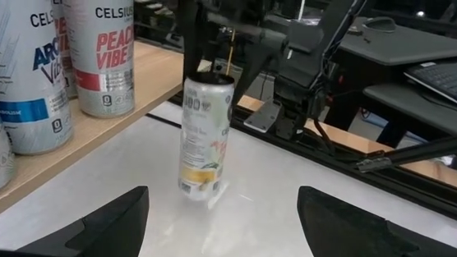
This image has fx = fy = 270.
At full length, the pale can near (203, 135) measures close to 16.1 cm.
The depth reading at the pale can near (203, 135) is 29.9 cm.
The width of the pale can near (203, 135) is 5.5 cm.
